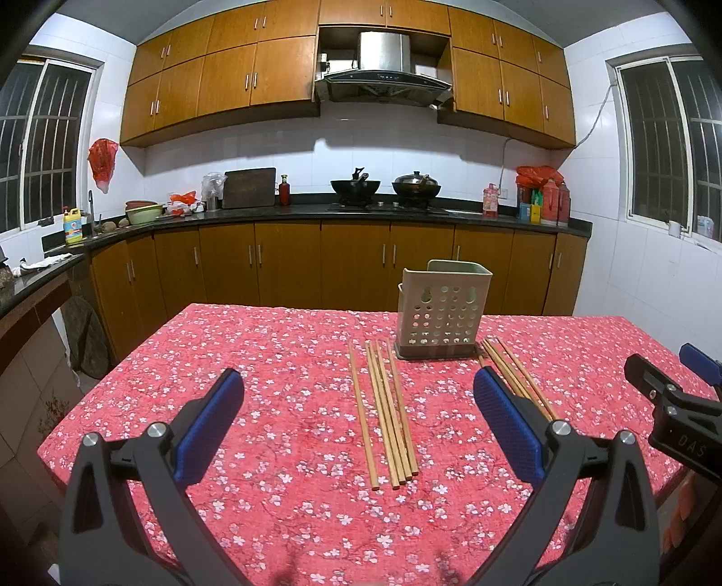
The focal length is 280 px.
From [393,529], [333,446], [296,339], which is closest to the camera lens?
[393,529]

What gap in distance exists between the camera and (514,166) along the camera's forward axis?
6.155 feet

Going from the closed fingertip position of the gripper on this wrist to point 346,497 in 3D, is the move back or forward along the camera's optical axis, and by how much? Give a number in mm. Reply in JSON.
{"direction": "forward", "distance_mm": 67}

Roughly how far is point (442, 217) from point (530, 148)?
1.354 m

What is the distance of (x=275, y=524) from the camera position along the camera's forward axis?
0.162 m

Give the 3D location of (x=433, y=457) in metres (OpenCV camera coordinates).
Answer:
(0.075, 0.167, 0.241)

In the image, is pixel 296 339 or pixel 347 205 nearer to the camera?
pixel 296 339

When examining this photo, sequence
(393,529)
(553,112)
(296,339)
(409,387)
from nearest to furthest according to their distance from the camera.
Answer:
(393,529) → (409,387) → (296,339) → (553,112)

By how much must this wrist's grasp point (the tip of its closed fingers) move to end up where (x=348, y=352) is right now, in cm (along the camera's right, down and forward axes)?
(-1.9, 5.7, 30.1)

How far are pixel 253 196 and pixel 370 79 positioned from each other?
1.161m

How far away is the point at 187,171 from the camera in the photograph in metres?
1.794

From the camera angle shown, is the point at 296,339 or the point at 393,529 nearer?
the point at 393,529

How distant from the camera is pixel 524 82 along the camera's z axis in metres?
1.305

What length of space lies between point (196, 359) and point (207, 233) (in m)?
1.319

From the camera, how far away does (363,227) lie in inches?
57.93

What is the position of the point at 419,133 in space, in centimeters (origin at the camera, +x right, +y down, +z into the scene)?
(44.3, -120.3, 179.6)

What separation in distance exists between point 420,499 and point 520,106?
2.209 m

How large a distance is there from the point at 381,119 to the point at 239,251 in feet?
4.524

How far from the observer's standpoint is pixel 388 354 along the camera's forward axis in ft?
1.404

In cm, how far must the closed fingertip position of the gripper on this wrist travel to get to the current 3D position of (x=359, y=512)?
16.1

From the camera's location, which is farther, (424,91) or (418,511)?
(424,91)

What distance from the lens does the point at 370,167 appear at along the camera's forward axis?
1.876 meters

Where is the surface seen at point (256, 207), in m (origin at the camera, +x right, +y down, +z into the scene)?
(-0.730, -0.609, 1.790)

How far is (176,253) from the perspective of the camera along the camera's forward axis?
1.454 meters

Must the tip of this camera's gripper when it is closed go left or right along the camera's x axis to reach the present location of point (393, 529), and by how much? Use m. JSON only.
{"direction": "right", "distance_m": 0.028}

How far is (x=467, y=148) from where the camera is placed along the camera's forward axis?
1837mm

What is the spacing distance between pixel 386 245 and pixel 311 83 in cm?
114.2
